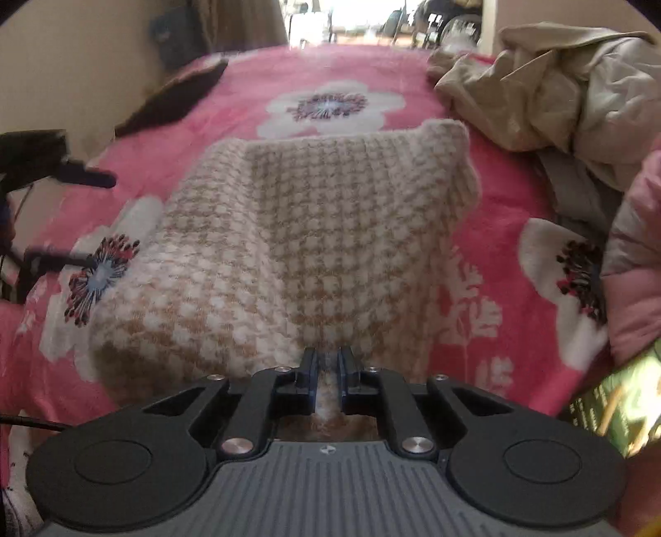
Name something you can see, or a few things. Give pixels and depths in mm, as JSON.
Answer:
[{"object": "beige-and-white houndstooth knit sweater", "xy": [314, 231], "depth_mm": 174}, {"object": "pink bedspread", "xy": [256, 87], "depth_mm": 597}, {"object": "dark cloth", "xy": [174, 99], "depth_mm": 585}, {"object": "crumpled beige jacket", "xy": [550, 95], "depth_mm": 274}]

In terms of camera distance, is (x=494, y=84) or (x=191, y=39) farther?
(x=191, y=39)

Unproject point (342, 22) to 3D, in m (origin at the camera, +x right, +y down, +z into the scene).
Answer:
(0.124, -2.423, 2.073)

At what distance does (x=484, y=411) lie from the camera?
69mm

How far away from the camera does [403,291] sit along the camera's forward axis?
0.485ft

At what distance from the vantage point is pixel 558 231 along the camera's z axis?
0.872ft

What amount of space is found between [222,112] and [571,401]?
0.710 m

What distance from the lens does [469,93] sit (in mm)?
383

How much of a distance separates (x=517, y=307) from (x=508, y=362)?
0.055 metres

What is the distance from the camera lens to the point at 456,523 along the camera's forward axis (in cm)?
3.4

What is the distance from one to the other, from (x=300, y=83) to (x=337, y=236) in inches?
23.02

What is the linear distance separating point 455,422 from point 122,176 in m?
0.616

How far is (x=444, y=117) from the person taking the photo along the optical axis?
0.433 meters

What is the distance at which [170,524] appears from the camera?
0.103 ft

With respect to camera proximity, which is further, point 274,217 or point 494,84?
point 494,84

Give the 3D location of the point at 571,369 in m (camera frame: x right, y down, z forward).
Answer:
(0.206, 0.072, 0.194)

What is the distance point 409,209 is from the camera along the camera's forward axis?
0.545 feet

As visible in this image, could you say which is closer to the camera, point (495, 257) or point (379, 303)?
point (379, 303)
